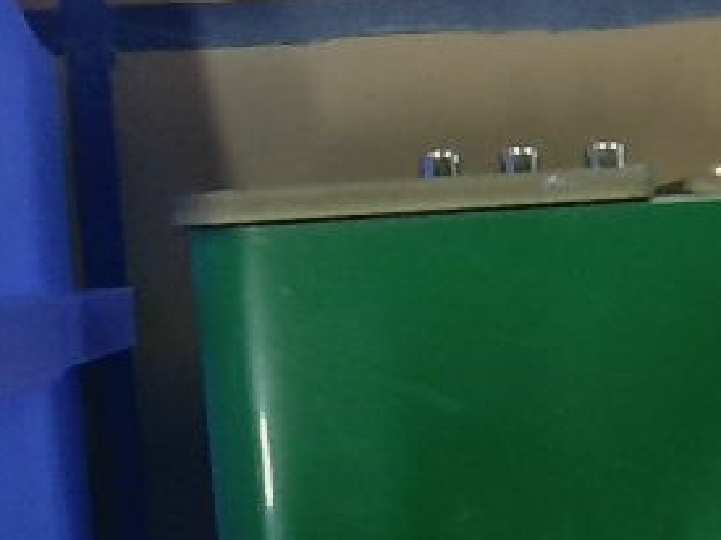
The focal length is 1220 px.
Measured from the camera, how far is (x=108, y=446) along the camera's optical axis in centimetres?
27.6

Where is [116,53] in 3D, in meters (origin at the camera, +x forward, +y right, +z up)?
(0.277, -0.053, 0.047)

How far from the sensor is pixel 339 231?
8.13 inches

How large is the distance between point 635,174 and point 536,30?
7.7cm

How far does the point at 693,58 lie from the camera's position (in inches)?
10.67

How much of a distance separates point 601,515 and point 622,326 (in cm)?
3.3

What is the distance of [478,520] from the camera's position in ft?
0.68

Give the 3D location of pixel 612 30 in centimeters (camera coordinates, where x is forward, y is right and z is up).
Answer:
(27.2, 5.5, 5.2)

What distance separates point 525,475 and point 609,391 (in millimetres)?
20

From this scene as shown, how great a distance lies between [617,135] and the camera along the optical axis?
27.2 cm

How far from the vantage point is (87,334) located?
242mm

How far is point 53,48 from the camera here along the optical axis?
278mm

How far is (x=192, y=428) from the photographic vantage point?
0.912 feet

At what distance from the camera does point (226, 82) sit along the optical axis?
27.6cm

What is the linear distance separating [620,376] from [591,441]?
0.040 feet

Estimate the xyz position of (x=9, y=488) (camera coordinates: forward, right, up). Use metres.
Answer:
(0.216, -0.062, -0.039)

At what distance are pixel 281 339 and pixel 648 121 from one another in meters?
0.11

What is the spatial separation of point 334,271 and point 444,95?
0.266 ft
